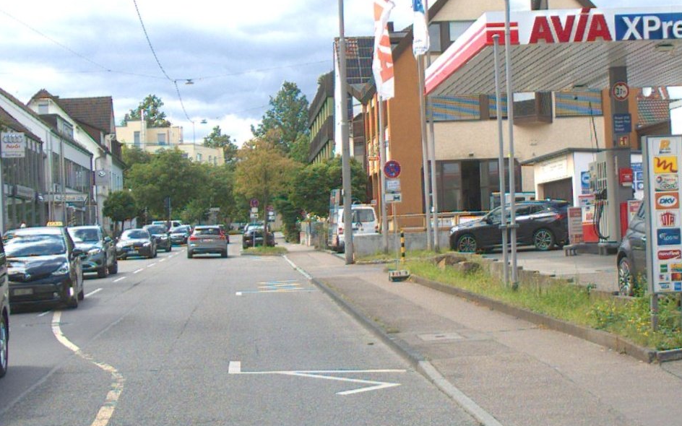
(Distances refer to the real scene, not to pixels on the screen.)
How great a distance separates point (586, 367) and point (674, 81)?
18.3 metres

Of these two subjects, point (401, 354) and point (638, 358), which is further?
point (401, 354)

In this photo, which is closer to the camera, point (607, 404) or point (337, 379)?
point (607, 404)

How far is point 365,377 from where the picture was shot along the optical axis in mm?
12014

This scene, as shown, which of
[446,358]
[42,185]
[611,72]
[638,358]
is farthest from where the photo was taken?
[42,185]

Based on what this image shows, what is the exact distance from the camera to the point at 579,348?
12626mm

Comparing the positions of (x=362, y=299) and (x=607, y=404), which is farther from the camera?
(x=362, y=299)

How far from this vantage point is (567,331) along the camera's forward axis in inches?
562

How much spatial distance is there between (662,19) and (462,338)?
1009cm

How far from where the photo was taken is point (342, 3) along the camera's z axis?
3984cm

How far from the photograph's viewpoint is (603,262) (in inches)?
920

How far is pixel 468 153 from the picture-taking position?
51.3 meters

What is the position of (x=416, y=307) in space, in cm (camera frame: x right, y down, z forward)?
(126, 150, 1946)

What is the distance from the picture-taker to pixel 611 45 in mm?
21987

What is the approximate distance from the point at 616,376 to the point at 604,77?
56.2ft

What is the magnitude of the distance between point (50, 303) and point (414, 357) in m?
11.3

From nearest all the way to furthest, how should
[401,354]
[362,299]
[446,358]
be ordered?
[446,358] < [401,354] < [362,299]

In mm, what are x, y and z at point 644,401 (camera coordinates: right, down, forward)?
(2497, 1482, 9603)

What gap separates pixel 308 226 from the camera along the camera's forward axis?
6773cm

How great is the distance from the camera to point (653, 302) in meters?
12.8

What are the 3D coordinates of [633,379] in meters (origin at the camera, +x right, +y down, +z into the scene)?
(2.66, 1.44, 10.63)

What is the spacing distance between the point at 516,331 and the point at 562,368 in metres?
3.63

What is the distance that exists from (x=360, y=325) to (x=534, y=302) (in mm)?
3230
